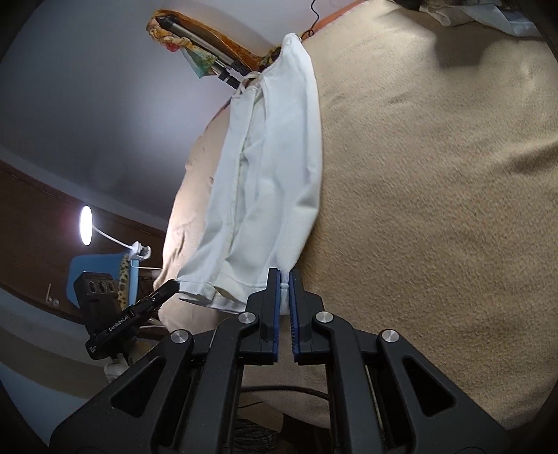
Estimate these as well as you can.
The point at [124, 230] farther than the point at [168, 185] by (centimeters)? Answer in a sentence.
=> I'd say 19.2 centimeters.
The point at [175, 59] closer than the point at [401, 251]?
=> no
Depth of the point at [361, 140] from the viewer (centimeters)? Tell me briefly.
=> Depth: 14.9 centimeters.
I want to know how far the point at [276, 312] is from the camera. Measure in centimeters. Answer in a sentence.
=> I'd estimate 8.9 centimeters.
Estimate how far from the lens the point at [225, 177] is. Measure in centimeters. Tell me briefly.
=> 29.9 centimeters.
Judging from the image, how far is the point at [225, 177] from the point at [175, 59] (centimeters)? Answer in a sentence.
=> It's about 46.3 centimeters.
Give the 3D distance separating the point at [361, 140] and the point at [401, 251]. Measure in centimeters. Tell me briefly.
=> approx 9.1 centimeters
